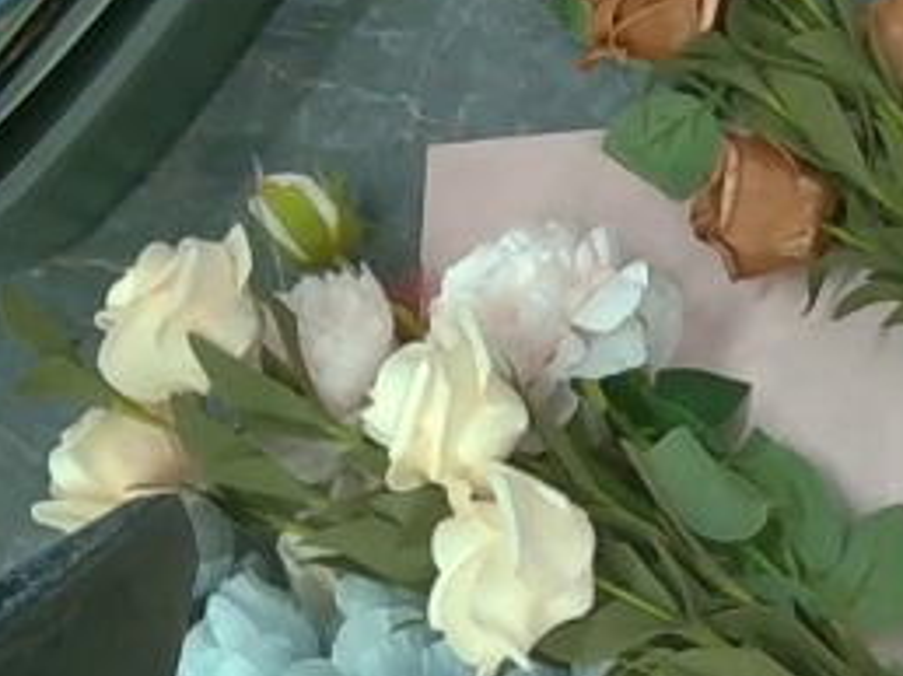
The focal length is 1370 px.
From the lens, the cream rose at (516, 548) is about 12.2 inches away.
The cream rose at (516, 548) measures 1.7 inches across.
